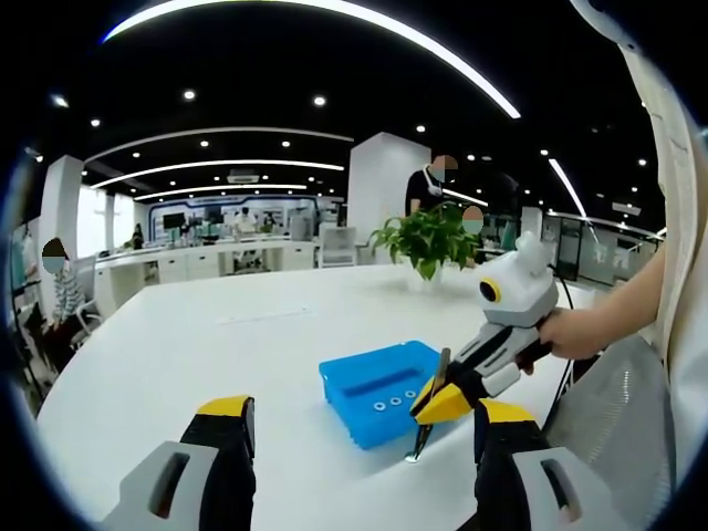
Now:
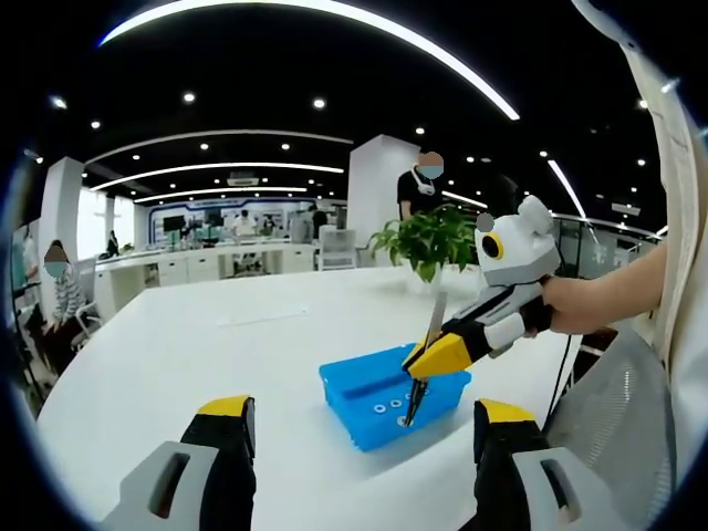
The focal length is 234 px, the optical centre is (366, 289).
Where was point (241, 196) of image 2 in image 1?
[241, 193]
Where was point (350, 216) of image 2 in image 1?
[350, 213]
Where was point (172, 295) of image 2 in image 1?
[171, 293]
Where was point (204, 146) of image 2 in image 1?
[204, 143]
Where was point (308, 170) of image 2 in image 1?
[308, 168]
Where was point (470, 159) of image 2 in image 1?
[471, 158]
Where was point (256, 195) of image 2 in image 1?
[256, 192]
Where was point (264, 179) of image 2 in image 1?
[265, 177]
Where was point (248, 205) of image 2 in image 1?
[248, 202]
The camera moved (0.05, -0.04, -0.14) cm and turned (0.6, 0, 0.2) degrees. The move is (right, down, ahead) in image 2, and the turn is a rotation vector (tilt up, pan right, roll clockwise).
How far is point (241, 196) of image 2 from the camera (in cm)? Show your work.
Match in image 1: (241, 193)
Lens distortion: too large to triangulate
Estimated depth ≈ 463.6 cm
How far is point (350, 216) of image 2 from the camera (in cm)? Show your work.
Match in image 1: (350, 213)
Lens distortion: small
Without the rotation = (350, 213) rotated by (-0.6, 0, -0.2) degrees = (350, 216)
Disparity in x = 350 - 350 = 0 px, too small to triangulate
Estimated depth ≈ 382.8 cm
